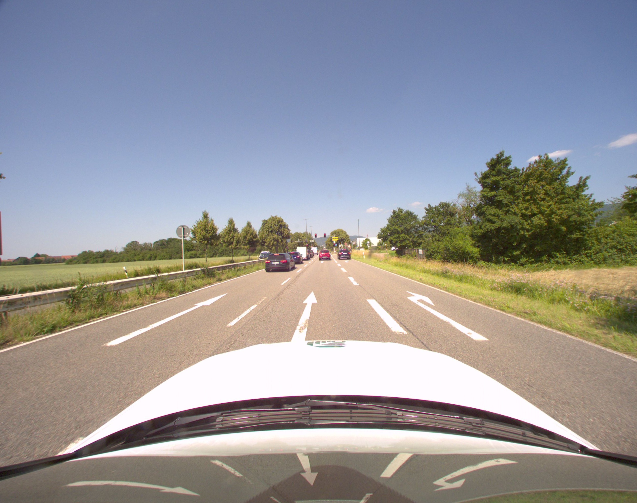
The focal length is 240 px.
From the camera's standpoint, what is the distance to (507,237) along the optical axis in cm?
2146

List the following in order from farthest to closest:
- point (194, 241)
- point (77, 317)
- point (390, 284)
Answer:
point (194, 241) → point (390, 284) → point (77, 317)

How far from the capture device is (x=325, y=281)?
1160 centimetres

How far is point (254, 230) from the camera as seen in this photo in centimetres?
6740

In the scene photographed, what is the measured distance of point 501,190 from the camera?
69.6ft

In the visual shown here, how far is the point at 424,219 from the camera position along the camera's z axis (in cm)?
4461

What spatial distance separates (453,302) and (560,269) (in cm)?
2271

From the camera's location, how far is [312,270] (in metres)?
17.9

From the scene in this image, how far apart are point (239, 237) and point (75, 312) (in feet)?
166

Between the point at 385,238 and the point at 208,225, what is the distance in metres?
32.0

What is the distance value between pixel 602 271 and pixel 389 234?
96.1ft

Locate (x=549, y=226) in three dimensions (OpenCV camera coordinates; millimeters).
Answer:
(21403, -2246, 22530)

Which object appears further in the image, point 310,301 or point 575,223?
point 575,223

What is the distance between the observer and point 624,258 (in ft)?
69.3

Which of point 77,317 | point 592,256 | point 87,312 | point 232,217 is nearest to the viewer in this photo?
point 77,317

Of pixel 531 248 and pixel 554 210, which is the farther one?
pixel 531 248

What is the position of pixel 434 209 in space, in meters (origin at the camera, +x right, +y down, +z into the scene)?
(20.97, -7.62, 44.85)

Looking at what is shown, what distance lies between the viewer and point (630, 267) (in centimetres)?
1964

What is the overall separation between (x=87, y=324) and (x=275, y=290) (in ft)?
17.5

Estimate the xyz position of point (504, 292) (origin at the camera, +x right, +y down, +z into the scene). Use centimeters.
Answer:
(618, 141, 812)

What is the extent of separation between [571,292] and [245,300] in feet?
30.4

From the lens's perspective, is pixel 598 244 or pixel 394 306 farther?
pixel 598 244

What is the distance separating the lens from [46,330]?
476cm
